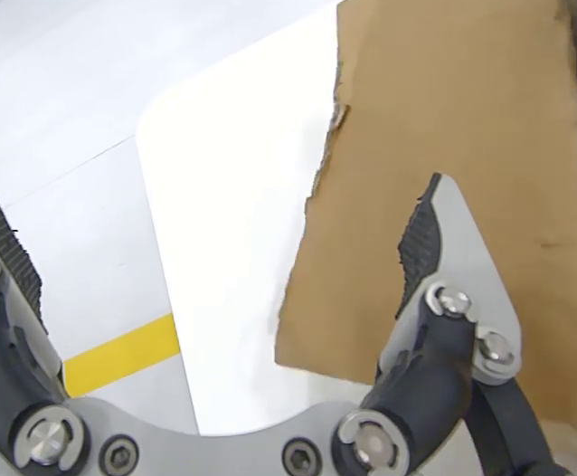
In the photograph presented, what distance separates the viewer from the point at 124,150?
51.33 inches

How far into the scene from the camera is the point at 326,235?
0.957 ft

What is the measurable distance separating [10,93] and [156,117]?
1594mm

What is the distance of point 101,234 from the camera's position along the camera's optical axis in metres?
1.219

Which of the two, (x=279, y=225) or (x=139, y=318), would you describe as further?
(x=139, y=318)

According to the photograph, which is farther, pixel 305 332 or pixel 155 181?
pixel 155 181

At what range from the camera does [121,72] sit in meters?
1.427

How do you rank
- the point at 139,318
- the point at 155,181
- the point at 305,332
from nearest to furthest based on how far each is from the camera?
the point at 305,332
the point at 155,181
the point at 139,318

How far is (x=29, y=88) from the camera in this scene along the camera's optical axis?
153.4 centimetres

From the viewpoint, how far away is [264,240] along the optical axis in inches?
13.10

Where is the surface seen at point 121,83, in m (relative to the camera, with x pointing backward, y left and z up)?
(-1.411, 0.582, 0.537)

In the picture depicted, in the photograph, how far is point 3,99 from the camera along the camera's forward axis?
155.5 centimetres

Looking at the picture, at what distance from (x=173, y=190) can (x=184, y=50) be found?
1213 mm

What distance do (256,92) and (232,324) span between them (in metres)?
0.205

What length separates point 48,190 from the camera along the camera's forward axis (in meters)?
1.319

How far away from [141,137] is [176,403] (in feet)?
2.638

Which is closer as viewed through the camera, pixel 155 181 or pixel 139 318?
pixel 155 181

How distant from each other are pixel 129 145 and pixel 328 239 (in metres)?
1.180

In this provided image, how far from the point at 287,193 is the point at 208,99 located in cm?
13.3

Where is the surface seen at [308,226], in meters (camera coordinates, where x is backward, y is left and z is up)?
(-0.307, -0.014, 0.008)

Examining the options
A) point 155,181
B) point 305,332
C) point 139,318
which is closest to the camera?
point 305,332

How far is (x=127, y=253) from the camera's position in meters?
1.182

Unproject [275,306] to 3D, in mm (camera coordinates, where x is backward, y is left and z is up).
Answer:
(-313, 10, -46)
